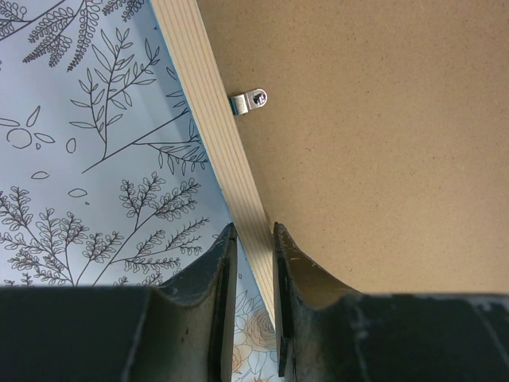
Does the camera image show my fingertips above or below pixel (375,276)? Above.
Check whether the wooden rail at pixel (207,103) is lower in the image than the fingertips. No.
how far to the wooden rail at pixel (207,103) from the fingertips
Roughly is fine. 6 cm.
